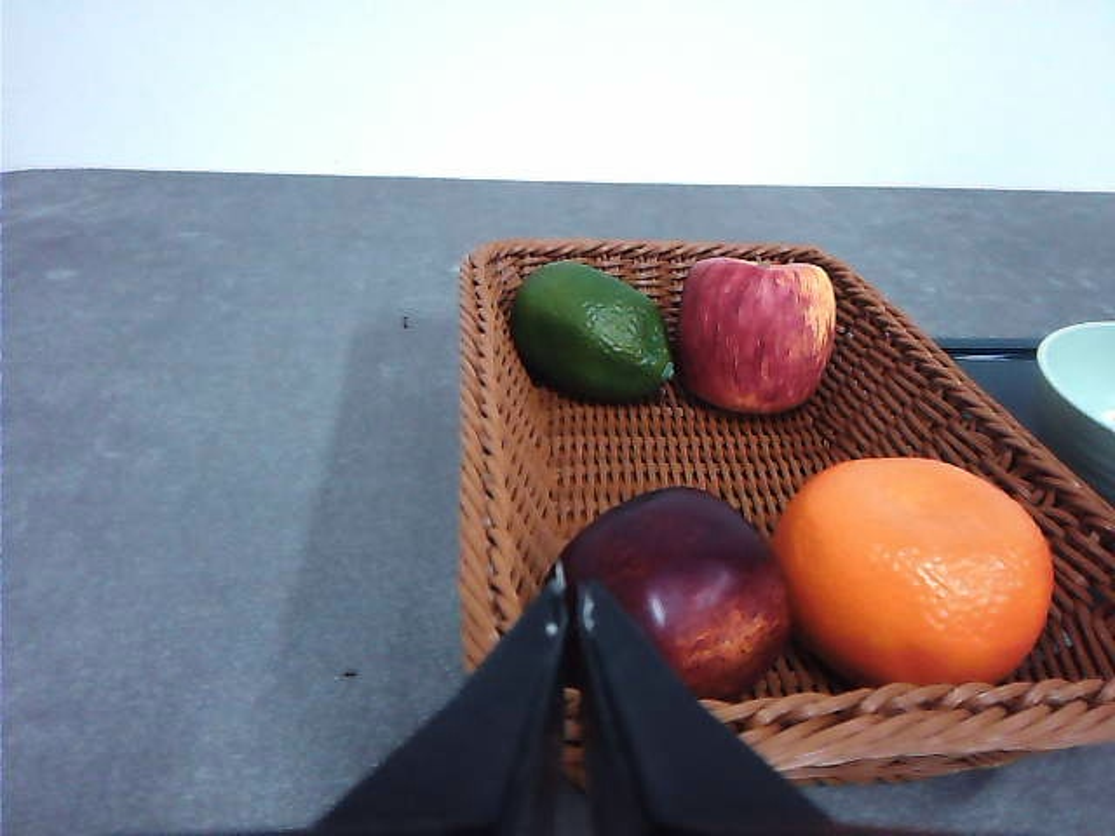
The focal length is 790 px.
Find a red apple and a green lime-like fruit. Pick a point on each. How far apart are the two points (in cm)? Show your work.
Red apple: pixel (753, 333), depth ≈ 33.5 cm
Green lime-like fruit: pixel (591, 330), depth ≈ 34.8 cm
Gap in the image plane ≈ 6.8 cm
Depth gap = 34.8 − 33.5 = 1.3 cm
Total distance = √(gap in the image plane² + depth gap²) = √(6.8² + 1.3²) = 6.9 cm
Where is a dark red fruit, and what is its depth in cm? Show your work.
Pixel: (689, 584)
Edges: (615, 509), (774, 658)
Apparent span = √((774 − 615)² + (658 − 509)²) = 218 px
True span ≈ 5.7 cm
Depth = focal length × true span ÷ apparent span = 790 × 5.7 ÷ 218 = 20.7 cm
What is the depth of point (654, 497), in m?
0.226
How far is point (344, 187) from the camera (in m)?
0.660
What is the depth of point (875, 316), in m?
0.361
